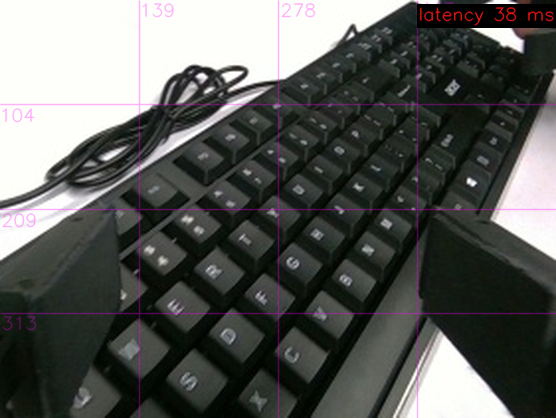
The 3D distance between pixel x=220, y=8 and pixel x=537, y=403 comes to 0.317m.
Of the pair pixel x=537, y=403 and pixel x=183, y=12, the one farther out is pixel x=183, y=12.
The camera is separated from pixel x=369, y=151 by 0.221m.
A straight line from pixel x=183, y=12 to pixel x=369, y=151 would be 0.182m long.
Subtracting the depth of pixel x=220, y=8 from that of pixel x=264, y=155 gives -0.125m.
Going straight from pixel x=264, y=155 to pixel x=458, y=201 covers 0.095m.
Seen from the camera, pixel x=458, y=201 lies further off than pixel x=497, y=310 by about 0.133m.
